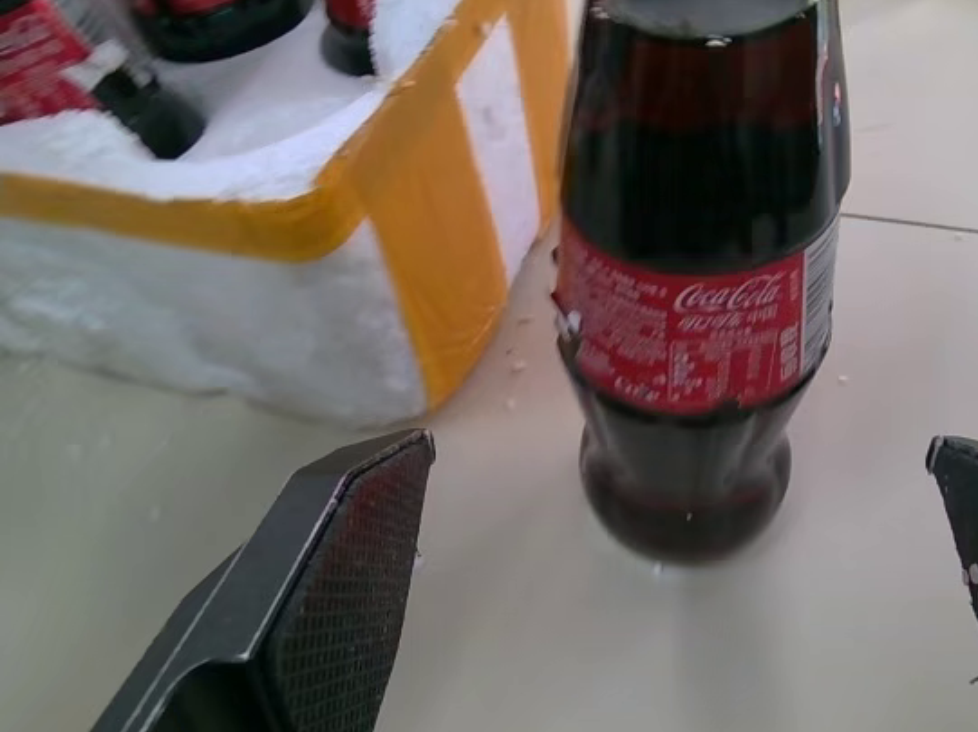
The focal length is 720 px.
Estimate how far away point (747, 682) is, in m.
0.18
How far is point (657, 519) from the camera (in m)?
0.19
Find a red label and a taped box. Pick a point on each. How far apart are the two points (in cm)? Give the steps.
Red label: pixel (680, 344), depth ≈ 12.5 cm
Taped box: pixel (315, 266), depth ≈ 16.0 cm
Offset across the image ≈ 8.0 cm
Depth offset = 16.0 - 12.5 = 3.5 cm
Total distance = sqrt(offset across the image^2 + depth offset^2) = sqrt(8.0^2 + 3.5^2) = 8.7 cm
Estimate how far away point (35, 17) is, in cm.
18.0
